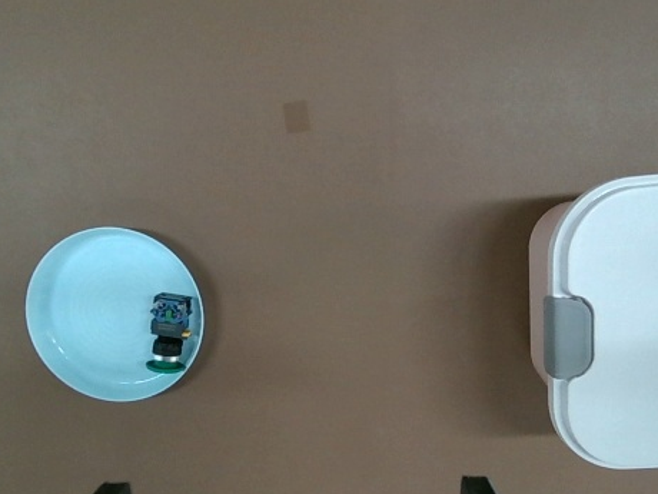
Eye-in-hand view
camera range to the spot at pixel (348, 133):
22.1 in
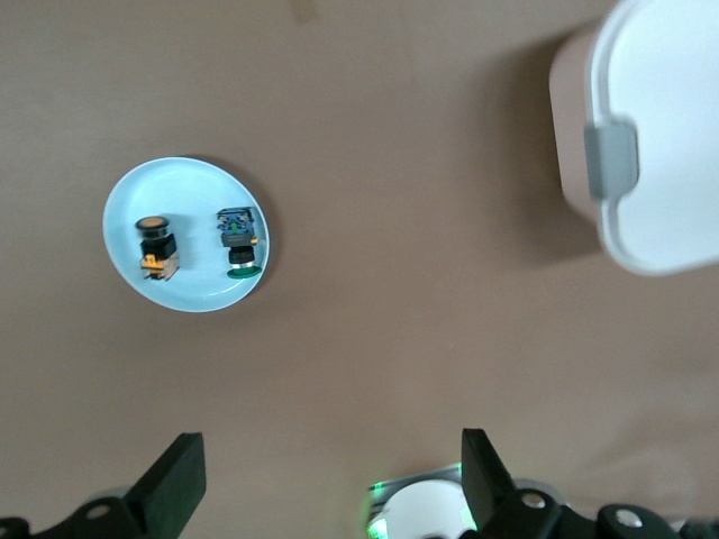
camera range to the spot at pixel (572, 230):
21.0 in
